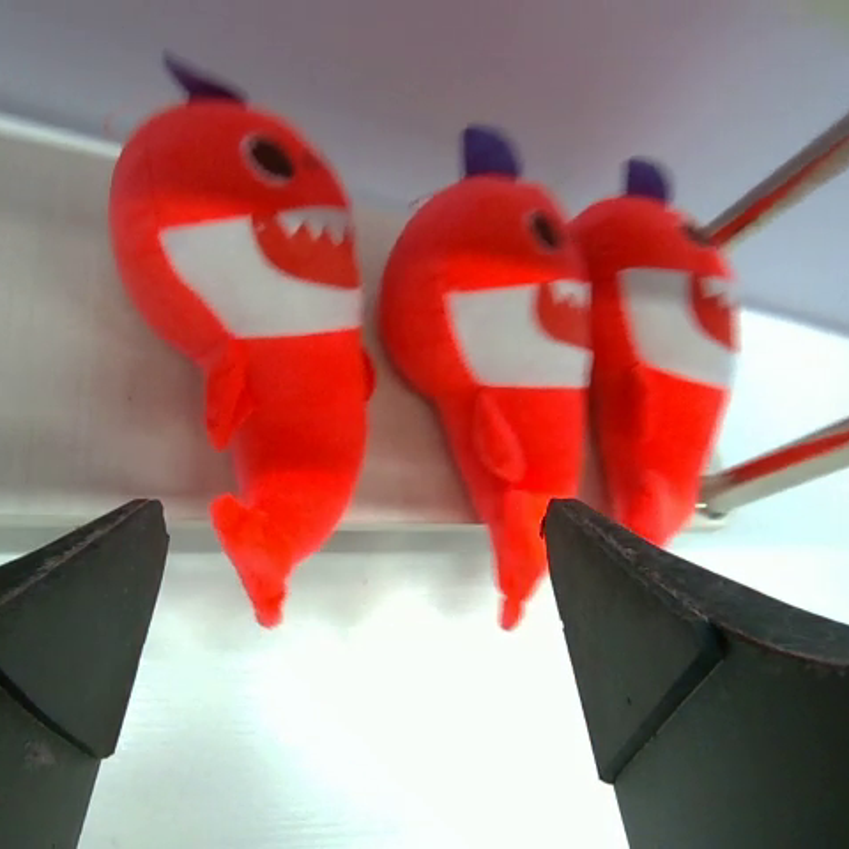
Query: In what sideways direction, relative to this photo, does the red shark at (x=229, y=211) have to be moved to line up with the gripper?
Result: Right
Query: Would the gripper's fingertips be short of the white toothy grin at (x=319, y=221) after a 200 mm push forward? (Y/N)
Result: N
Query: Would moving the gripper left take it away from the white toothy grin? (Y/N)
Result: N
